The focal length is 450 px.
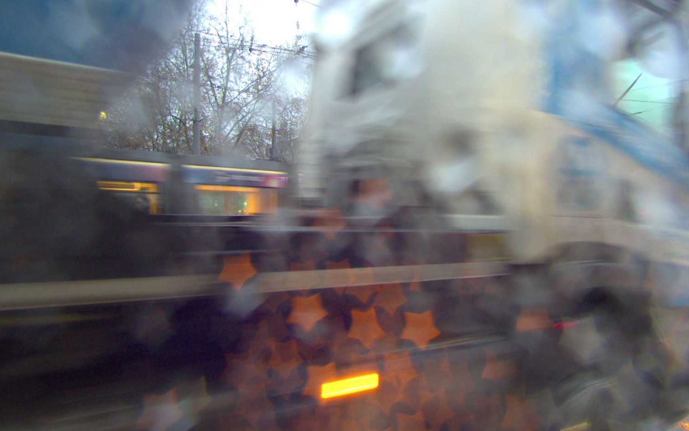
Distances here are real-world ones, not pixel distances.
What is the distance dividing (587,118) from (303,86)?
5.82 ft

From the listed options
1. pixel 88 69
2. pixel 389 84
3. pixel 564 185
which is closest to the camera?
pixel 564 185

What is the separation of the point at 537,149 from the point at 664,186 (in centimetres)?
116

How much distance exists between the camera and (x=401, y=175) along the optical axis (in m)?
2.12

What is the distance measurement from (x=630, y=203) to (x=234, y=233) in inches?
75.8

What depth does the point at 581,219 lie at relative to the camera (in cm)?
202

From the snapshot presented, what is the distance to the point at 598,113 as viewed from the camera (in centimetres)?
206

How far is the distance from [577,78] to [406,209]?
962mm

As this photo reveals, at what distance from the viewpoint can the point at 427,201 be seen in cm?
189

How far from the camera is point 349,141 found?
245 cm

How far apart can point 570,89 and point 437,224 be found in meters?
0.84

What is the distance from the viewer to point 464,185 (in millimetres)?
1623

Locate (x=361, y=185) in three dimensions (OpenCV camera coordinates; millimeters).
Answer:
(95, -152, 2377)

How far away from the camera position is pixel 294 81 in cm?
306

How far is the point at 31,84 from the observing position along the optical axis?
1.54m

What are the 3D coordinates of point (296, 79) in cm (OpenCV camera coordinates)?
(-33, -90, 312)

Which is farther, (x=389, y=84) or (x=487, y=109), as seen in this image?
(x=389, y=84)

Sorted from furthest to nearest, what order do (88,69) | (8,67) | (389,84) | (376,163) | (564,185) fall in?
1. (88,69)
2. (376,163)
3. (389,84)
4. (564,185)
5. (8,67)

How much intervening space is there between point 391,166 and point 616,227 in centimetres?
112

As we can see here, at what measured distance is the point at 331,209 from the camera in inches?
92.0

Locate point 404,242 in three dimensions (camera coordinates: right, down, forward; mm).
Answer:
(290, 122, 2156)

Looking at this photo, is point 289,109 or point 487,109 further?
point 289,109

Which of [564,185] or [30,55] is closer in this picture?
[30,55]
